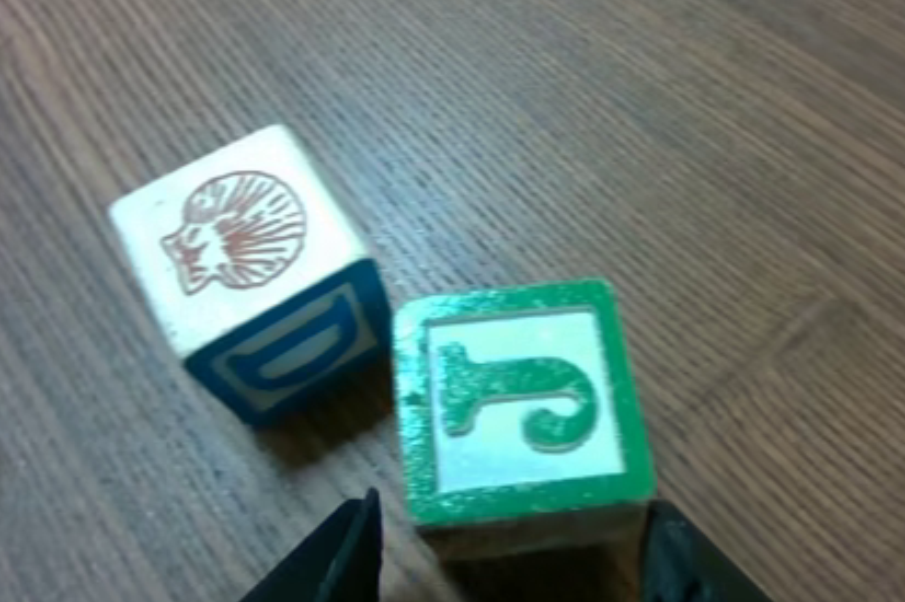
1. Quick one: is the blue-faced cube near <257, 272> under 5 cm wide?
yes
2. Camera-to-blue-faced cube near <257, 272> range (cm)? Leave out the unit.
10
